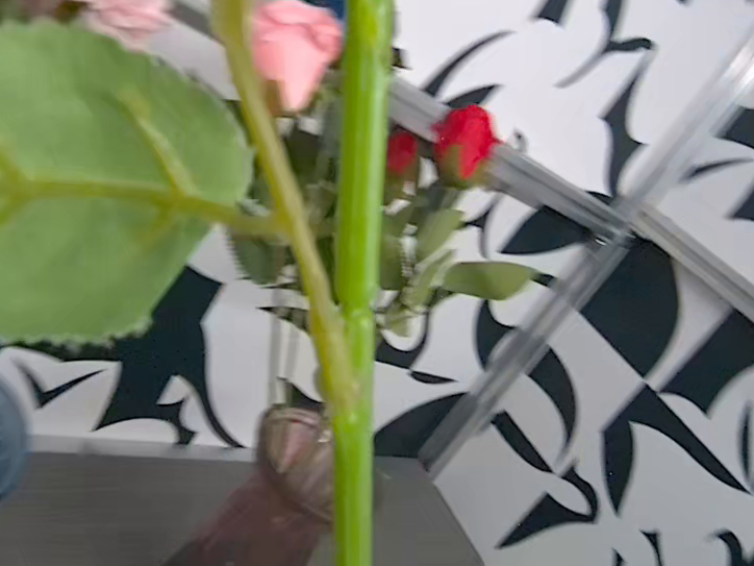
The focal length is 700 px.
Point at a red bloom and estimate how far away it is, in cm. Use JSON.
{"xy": [467, 141], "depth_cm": 53.3}
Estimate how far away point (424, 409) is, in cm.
100.7
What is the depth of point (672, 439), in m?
0.861
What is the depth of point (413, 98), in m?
0.625
